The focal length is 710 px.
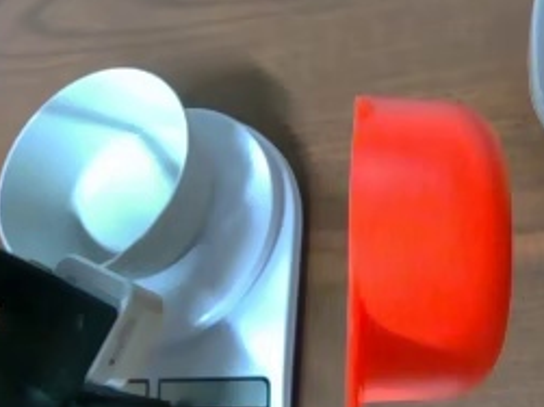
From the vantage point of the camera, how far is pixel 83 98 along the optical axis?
0.409 m

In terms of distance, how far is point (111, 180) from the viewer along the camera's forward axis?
427 millimetres

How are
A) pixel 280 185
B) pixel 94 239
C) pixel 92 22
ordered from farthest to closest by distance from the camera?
pixel 92 22
pixel 94 239
pixel 280 185

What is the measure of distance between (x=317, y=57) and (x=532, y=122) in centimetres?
14.6

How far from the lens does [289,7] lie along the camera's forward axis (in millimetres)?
482

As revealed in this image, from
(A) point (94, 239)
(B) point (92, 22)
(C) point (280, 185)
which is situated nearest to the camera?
(C) point (280, 185)

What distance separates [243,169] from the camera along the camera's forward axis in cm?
39.2

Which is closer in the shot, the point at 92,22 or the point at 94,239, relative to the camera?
the point at 94,239

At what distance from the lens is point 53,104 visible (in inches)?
16.12

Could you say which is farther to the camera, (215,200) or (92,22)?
(92,22)

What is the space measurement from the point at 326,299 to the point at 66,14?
1.126 feet

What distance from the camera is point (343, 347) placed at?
36.4 cm

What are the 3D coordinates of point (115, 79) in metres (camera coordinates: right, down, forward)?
(-0.082, -0.066, 0.396)

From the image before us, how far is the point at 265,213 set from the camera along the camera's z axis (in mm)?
376

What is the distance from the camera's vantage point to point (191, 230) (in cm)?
37.4

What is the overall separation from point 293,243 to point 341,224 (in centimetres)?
3.3

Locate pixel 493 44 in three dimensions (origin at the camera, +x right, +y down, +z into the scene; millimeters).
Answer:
(127, -91, 400)

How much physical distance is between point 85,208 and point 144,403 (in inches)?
5.44

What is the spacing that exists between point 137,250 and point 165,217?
0.021 metres

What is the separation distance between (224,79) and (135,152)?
0.295 feet

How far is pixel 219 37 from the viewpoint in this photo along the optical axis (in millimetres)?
499

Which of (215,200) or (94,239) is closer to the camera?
(215,200)

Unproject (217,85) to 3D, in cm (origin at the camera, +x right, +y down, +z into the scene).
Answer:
(-3.4, -7.7, 48.2)
